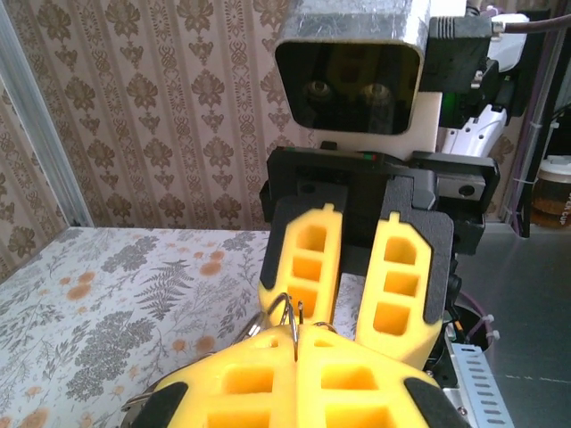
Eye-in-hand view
<question>What depth does the camera see the point at (x=214, y=143) at?
(A) 0.345 metres (B) 0.747 metres (C) 1.617 metres (D) 0.159 metres</question>
<answer>B</answer>
<question>Please tell me the depth of the point at (x=98, y=48) as seen from the camera.
(A) 0.343 metres (B) 0.674 metres</question>
<answer>B</answer>
<question>the depth at the point at (x=467, y=339)?
(A) 1.064 metres (B) 0.497 metres (C) 2.277 metres (D) 0.232 metres</question>
<answer>B</answer>
<question>From the camera, how far is the point at (x=287, y=37)?
(A) 0.100 metres (B) 0.068 metres</question>
<answer>A</answer>
<question>What depth does the camera see the point at (x=227, y=319) at?
(A) 0.365 metres (B) 0.833 metres (C) 0.552 metres (D) 1.258 metres</question>
<answer>C</answer>
<question>Is it the point at (x=398, y=390) or the point at (x=503, y=48) that's farther from the camera?
(A) the point at (x=398, y=390) (B) the point at (x=503, y=48)</question>
<answer>B</answer>
